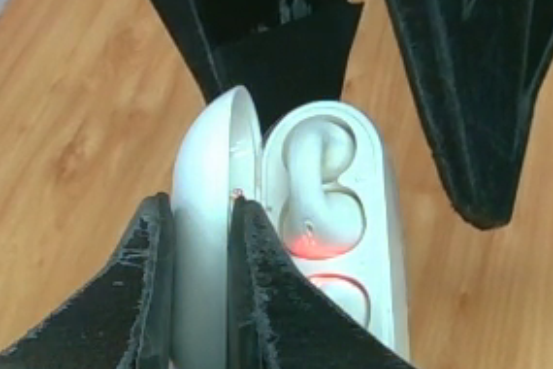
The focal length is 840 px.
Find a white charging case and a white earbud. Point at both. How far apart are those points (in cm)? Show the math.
White charging case: at (229, 164), depth ≈ 14.5 cm
White earbud: at (321, 222), depth ≈ 14.8 cm
Gap across the image ≈ 1.9 cm
Depth gap = 14.8 − 14.5 = 0.3 cm
Straight-line distance = √(gap across the image² + depth gap²) = √(1.9² + 0.3²) = 1.9 cm
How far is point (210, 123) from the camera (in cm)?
15.1
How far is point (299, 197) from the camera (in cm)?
15.0
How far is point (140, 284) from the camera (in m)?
0.103
